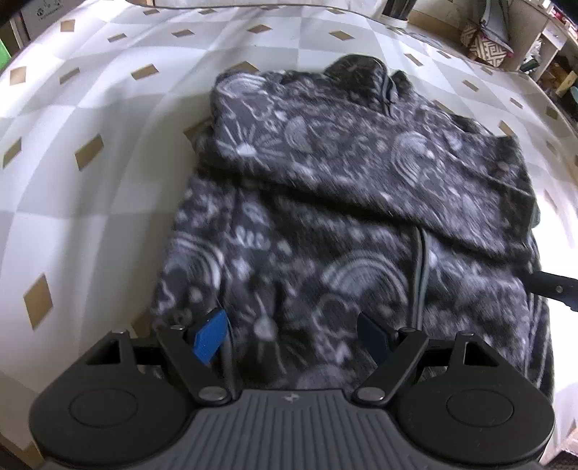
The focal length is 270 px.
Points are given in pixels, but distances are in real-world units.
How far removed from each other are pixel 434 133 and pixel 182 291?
303mm

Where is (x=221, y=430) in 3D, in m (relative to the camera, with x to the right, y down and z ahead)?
(-0.015, 0.038, 0.048)

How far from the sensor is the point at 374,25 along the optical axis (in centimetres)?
48.9

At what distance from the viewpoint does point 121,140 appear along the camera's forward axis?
9.77 inches

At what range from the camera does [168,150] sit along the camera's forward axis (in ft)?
0.774

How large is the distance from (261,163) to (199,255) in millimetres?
81

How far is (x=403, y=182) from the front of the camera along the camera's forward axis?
0.219 m

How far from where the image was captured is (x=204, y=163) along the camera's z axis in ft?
0.664

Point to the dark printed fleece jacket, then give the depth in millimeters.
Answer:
[361, 203], 203 millimeters

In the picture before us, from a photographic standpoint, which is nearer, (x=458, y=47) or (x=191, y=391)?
(x=191, y=391)

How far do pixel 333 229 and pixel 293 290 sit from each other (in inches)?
2.20

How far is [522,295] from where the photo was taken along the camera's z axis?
192 millimetres

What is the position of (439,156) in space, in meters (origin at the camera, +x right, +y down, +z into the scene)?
(0.156, -0.100, 0.241)

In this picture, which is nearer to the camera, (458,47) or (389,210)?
(389,210)

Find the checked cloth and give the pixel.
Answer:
[89,109]

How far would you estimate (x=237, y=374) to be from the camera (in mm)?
156

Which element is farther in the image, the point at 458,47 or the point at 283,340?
the point at 458,47

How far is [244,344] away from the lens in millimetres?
162

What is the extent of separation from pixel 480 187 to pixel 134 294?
34.4 cm
